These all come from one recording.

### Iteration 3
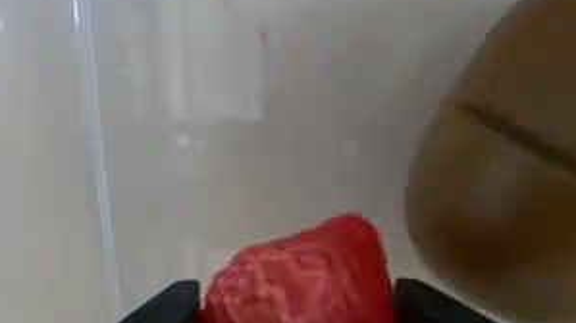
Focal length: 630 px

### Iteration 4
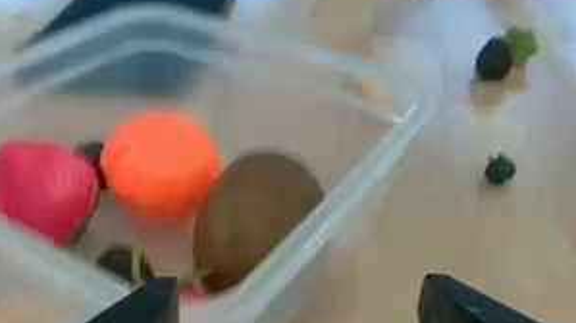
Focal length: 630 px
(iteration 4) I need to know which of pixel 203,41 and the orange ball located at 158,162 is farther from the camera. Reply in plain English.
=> Pixel 203,41 is more distant.
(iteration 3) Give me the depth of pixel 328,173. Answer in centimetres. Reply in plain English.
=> About 15.0 cm from the camera.
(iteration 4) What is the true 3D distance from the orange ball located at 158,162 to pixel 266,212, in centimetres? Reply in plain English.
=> It's about 6.5 cm.
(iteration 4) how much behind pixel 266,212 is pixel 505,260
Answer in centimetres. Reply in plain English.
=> I'd say 6.3 cm.
